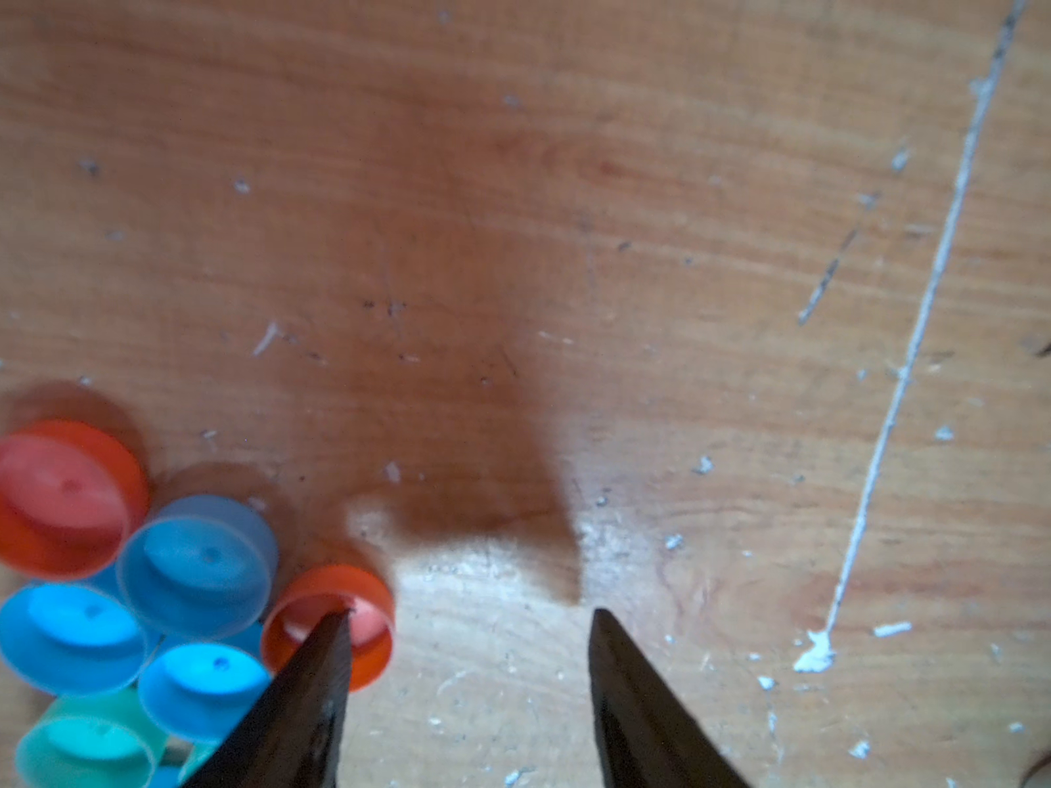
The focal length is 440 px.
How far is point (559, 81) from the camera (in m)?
0.069
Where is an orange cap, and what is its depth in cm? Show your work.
Position in the image: (54, 485)
Edges: (1, 561), (100, 431)
Apparent size = sqrt((100 - 1)^2 + (561 - 431)^2) = 163 px
Real size ≈ 2.8 cm
Distance = focal length * real size / apparent size = 440 * 2.8 / 163 = 7.6 cm
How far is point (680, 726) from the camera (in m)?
0.064
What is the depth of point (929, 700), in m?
0.125
